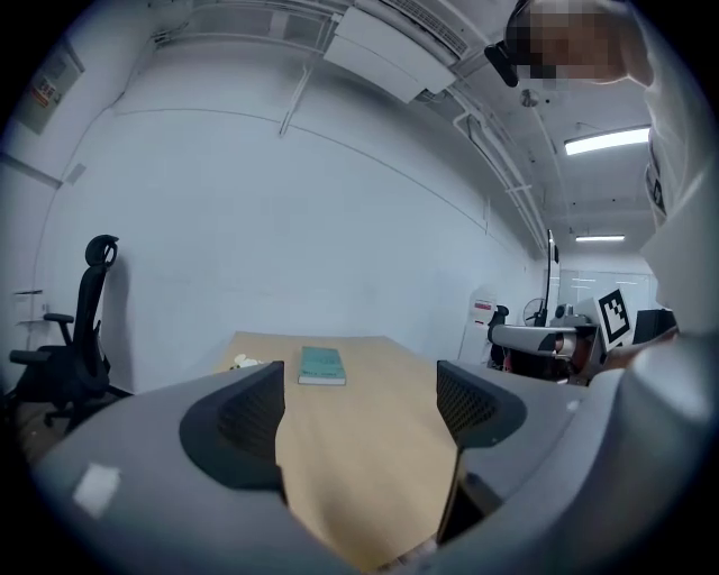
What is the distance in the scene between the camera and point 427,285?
146.7 cm

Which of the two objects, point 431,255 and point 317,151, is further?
point 431,255

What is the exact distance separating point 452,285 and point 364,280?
3.426 ft

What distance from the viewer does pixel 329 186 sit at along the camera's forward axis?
1.010 metres

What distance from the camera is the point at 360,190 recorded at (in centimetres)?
110.8

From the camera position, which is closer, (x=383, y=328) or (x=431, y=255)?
(x=383, y=328)

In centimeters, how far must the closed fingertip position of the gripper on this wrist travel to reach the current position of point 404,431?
42.3

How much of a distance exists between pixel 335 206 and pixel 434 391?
1131 millimetres

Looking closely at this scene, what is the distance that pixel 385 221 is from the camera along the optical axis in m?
1.220

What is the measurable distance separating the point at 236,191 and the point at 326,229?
58.1 cm

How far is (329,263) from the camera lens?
1.050m

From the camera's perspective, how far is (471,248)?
1.799m

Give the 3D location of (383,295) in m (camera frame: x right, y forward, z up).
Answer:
(0.169, 1.252, -0.084)

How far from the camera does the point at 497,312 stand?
6.695 feet

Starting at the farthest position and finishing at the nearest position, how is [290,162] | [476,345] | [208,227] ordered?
[476,345] > [290,162] > [208,227]

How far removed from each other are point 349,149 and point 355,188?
31.6 cm

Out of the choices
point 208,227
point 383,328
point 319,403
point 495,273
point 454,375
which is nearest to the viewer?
point 454,375

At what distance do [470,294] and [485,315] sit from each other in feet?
0.993

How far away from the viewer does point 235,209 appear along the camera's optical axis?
30.38 inches

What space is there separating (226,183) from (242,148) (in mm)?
252

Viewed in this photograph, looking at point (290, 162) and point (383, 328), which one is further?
point (383, 328)

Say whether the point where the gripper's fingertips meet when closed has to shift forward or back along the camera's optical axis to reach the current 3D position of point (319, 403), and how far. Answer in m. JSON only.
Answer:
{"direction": "forward", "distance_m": 0.314}

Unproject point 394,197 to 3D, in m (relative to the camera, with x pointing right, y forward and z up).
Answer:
(0.269, 1.247, 0.697)

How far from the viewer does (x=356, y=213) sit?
3.640 feet

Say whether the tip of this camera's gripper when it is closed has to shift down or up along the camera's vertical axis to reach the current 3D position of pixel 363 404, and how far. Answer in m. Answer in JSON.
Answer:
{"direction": "down", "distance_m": 0.312}

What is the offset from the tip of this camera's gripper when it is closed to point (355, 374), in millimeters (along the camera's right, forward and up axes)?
(-30, 520, -307)

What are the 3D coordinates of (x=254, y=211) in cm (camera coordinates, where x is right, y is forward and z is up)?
(-60.0, 82.2, 41.2)
